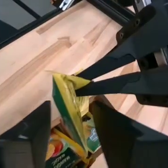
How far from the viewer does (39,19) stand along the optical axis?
0.39 meters

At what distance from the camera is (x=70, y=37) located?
1.290 ft

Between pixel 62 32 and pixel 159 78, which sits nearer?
pixel 159 78

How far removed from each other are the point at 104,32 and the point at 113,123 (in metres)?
0.41

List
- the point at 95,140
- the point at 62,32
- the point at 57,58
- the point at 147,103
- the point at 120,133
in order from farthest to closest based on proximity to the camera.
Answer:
1. the point at 62,32
2. the point at 57,58
3. the point at 95,140
4. the point at 147,103
5. the point at 120,133

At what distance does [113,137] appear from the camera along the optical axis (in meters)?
0.08

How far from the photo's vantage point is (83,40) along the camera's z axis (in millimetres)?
406

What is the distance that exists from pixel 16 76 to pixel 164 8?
261 mm

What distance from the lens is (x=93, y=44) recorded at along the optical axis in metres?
0.41

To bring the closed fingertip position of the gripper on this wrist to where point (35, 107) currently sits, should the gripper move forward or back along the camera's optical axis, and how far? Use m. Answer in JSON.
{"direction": "forward", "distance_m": 0.162}

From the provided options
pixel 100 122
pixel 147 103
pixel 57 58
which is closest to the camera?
pixel 100 122

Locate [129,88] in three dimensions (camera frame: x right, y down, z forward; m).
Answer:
(0.030, 0.003, 0.108)

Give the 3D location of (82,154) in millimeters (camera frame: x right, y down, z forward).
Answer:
(-3, 95, 205)

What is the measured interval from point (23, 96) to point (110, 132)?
0.751 ft

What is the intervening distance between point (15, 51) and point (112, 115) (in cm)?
29.4

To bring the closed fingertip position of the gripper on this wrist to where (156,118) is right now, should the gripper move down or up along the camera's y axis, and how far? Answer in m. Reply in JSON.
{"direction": "down", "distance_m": 0.059}

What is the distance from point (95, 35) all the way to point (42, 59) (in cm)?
18.4

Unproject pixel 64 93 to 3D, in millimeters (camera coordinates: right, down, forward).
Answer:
(-12, 6, 89)

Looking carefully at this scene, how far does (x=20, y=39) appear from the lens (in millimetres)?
331

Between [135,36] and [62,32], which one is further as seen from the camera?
[62,32]

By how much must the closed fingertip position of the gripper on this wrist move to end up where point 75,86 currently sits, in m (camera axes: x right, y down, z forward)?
(0.001, -0.016, -0.005)

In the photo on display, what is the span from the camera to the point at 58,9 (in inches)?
17.15

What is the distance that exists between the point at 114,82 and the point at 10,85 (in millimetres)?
230

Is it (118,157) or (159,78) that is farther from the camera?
(159,78)

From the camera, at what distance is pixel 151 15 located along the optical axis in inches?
4.19

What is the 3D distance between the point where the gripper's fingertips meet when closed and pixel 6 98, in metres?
0.20

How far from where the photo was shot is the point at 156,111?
0.38 meters
